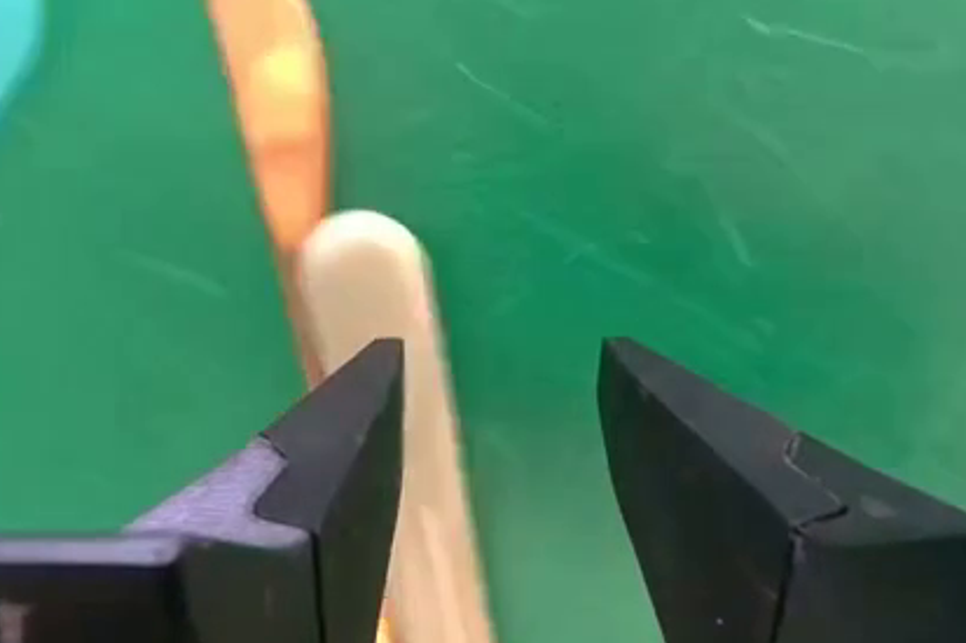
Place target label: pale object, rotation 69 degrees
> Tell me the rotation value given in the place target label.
The label gives a rotation of 69 degrees.
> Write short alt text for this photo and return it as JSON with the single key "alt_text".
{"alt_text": "Open dark gripper above a green surface with a pale round-ended stick-like object and an orange object"}
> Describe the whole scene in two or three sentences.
A dark two-fingered gripper is open over a scuffed green surface. Near its left finger lies a long, pale, round-ended object, with an orange elongated object beside and behind it. Part of a light blue object shows in the top left corner.
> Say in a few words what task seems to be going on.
Possibly reaching to pick up an object.
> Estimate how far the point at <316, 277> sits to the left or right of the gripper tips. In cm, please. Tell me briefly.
About 3.1 cm to the left, I think.
